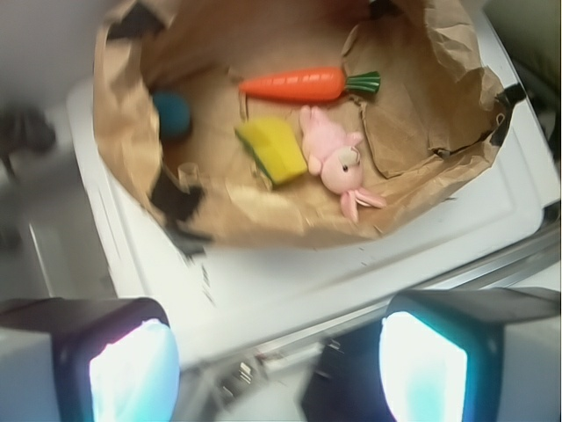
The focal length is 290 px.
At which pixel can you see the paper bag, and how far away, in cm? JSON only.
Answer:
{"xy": [119, 114], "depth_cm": 17.3}

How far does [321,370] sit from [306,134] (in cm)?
20.8

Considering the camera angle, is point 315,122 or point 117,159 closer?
point 117,159

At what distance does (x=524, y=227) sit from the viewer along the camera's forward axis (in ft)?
0.82

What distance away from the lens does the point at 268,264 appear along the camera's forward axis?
0.26m

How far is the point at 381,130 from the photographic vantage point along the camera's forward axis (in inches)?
10.24

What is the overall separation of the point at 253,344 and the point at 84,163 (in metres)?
0.24

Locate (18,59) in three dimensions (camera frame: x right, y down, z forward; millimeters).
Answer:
(-222, -139, 230)

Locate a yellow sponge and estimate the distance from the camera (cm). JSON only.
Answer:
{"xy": [271, 151], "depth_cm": 23.9}

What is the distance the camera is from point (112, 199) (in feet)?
0.91

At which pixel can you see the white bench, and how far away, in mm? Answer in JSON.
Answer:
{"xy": [290, 277], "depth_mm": 261}

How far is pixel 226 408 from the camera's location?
10.10 inches

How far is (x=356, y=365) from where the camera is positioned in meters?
0.25

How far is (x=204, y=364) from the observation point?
0.854 feet

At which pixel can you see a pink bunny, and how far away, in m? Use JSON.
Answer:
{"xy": [332, 158], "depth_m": 0.238}

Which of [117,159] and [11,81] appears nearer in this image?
[117,159]

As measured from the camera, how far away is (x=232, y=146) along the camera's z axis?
0.878ft

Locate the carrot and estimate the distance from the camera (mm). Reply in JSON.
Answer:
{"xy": [304, 83], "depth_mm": 252}

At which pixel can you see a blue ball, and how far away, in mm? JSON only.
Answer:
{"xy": [172, 112], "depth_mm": 245}

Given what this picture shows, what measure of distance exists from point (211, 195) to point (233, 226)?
0.79 inches

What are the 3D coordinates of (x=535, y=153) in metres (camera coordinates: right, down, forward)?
(0.259, -0.060, 0.255)

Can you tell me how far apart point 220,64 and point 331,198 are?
6.45 inches
